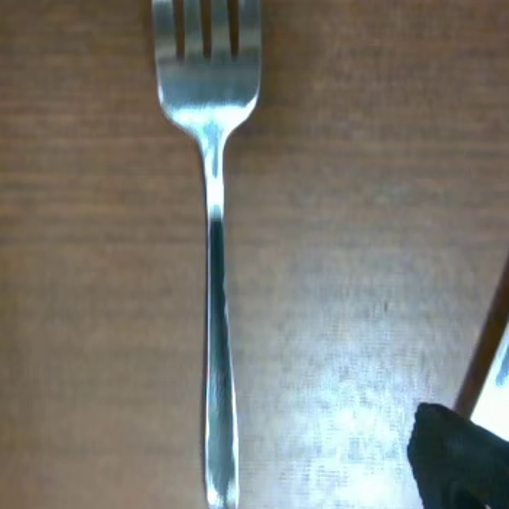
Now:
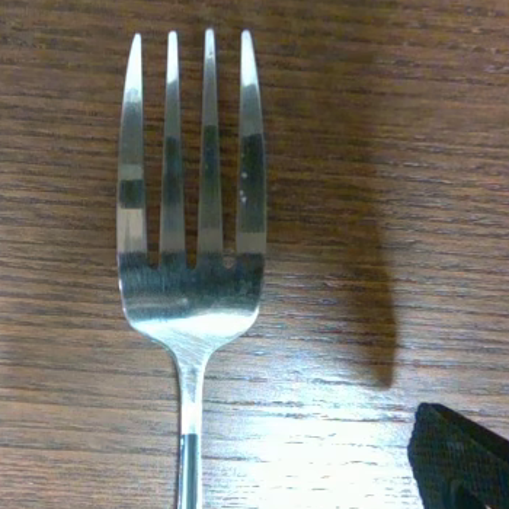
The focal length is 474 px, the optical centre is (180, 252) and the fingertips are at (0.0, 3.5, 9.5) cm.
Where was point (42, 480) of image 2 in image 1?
[103, 269]
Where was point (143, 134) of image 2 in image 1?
out of view
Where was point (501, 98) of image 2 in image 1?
out of view
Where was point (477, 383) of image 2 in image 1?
[441, 168]
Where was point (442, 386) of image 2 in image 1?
[415, 169]
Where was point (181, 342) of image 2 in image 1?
[203, 129]
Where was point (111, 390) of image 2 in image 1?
[152, 187]
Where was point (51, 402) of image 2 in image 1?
[107, 201]
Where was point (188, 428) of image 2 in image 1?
[212, 216]
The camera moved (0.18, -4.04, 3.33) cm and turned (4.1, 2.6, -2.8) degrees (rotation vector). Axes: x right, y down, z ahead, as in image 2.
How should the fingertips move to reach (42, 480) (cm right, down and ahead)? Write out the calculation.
In image 1: (103, 269)
Lens distortion: small
Without the rotation = (103, 269) rotated by (-4.1, -2.6, 2.8) degrees = (79, 299)
Shift in y = 299 - 480 = -181 px
Pixels from centre = 299 - 252 = 47 px
Depth = (focal length * move down - pixels from centre * move ahead) / shift = (474 * (-4.04) - 47 * 3.33) / (-181) = (-1914.96 - 156.51) / (-181) = -2071.47 / (-181) = 11.4 cm
Right of the camera = (x - centre x) * depth / focal length = (42 - 180) * 11.4 / 474 = -3.3 cm
Down from the camera = (y - centre y) * depth / focal length = (480 - 252) * 11.4 / 474 = 5.5 cm
Offset = (right, down, depth) - fingertips = (-3.3, 5.5, 11.4) - (0.0, 3.5, 9.5) = (-3.3, 2.0, 1.9) cm
Between the fingers? no
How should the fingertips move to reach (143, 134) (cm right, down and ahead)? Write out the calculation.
In image 1: out of view, so can't triangulate
Estimated depth ≈ 9.0 cm
Right of the camera = (x - centre x) * depth / focal length = (143 - 180) * 9.0 / 474 = -0.7 cm
Down from the camera = (y - centre y) * depth / focal length = (134 - 252) * 9.0 / 474 = -2.2 cm
Offset = (right, down, depth) - fingertips = (-0.7, -2.2, 9.0) - (0.0, 3.5, 9.5) = (-0.7, -5.7, -0.5) cm
Between the fingers? no
